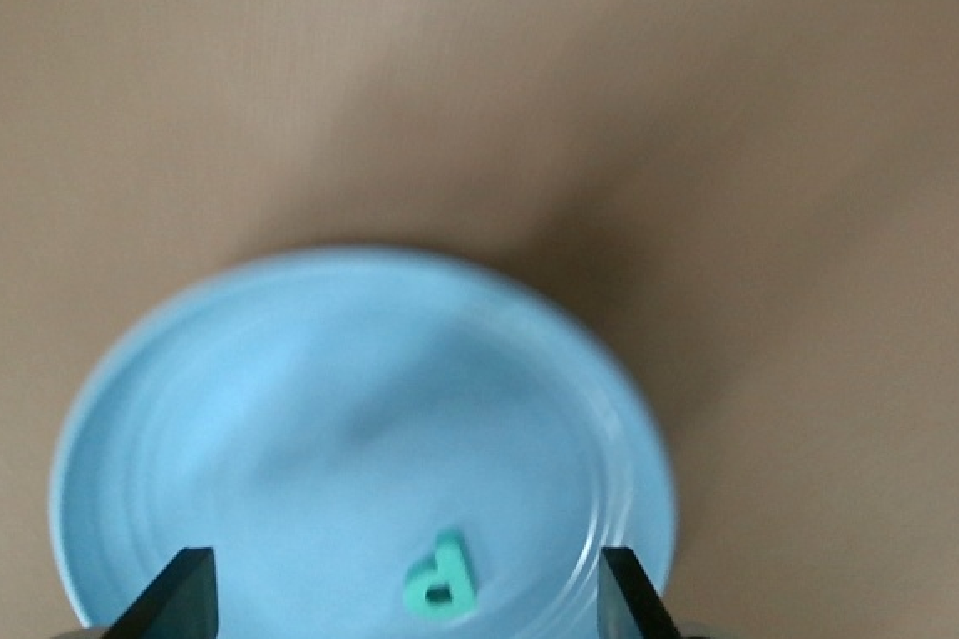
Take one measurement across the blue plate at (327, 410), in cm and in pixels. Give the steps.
Actual size ≈ 19.0 cm
Edges: (51, 480), (670, 480)
Size in the image = 670 − 51 = 619 px
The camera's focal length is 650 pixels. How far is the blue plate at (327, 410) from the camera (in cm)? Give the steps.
Depth = focal length × actual size ÷ size in the image = 650 × 19.0 ÷ 619 = 20.0 cm
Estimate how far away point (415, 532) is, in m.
0.228
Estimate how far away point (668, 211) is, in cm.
20.0
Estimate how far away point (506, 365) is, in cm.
20.6
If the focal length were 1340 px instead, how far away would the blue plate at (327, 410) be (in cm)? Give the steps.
Depth = focal length × actual size ÷ size in the image = 1340 × 19.0 ÷ 619 = 41.1 cm
